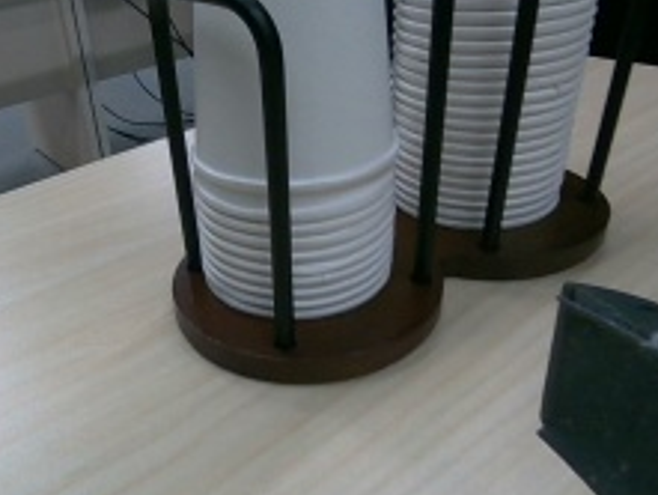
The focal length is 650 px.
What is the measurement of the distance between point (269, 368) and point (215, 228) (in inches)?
2.08

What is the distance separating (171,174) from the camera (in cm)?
37.9

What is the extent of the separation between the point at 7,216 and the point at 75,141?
1422 millimetres

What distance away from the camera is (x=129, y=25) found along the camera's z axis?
164.2 cm

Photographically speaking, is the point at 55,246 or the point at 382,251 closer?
the point at 382,251

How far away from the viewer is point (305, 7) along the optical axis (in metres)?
0.189

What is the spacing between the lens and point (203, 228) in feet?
0.773

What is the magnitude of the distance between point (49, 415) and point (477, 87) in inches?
7.76

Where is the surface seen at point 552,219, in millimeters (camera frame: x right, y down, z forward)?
(93, -12, 297)

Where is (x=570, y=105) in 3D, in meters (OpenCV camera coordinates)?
(0.093, -0.056, 0.278)

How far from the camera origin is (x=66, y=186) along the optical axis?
36.6cm

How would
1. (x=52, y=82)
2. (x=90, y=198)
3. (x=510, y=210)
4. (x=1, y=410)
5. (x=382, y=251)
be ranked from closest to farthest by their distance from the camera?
(x=1, y=410)
(x=382, y=251)
(x=510, y=210)
(x=90, y=198)
(x=52, y=82)

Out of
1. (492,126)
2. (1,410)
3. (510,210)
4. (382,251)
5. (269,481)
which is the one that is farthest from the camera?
(510,210)

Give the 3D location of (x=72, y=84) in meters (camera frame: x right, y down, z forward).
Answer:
(-0.612, -0.391, 1.480)

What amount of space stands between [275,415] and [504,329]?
95 mm

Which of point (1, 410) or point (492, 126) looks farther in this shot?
point (492, 126)

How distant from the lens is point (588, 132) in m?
0.410

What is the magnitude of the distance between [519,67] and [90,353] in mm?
185

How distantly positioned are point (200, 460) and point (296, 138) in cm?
10.4

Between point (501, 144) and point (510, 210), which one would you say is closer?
point (501, 144)

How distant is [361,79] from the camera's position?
0.208 meters

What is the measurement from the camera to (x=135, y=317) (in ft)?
0.839

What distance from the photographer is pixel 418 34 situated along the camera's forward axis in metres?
0.262
